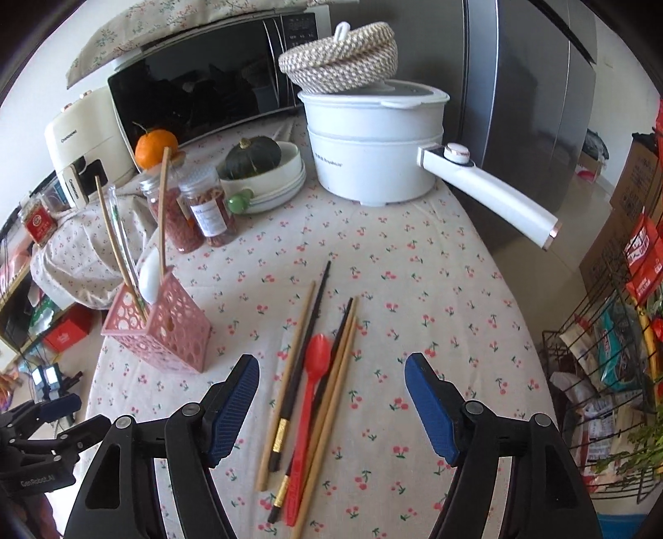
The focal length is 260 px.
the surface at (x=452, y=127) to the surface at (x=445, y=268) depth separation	4 inches
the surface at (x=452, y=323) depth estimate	10 inches
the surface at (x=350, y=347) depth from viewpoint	10 inches
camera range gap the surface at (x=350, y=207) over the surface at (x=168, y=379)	6 inches
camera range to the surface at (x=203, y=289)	13 inches
